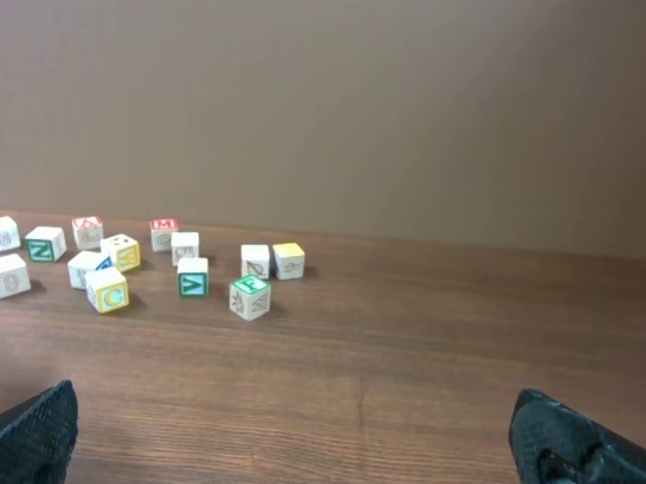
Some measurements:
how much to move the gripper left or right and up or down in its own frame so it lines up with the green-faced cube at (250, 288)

The gripper should go 1.7 inches left and 5.8 inches down.

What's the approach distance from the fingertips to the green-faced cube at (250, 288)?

Something like 12.0 inches.

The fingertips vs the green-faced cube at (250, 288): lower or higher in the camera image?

The fingertips are lower in the camera image.

